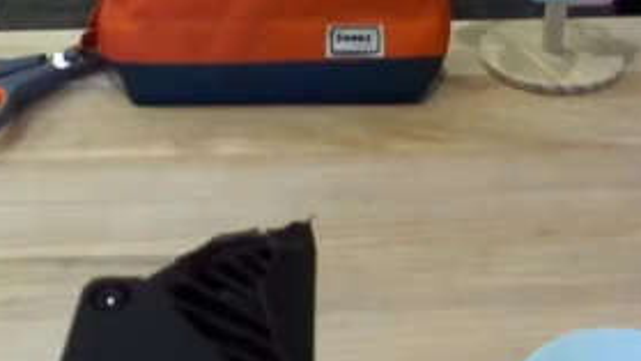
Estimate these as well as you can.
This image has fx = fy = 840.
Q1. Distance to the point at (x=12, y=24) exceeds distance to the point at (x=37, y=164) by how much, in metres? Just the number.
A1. 2.121

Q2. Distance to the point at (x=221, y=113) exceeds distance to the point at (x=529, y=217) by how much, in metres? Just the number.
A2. 0.091

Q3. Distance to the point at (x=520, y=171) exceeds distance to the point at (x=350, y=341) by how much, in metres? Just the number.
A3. 0.107

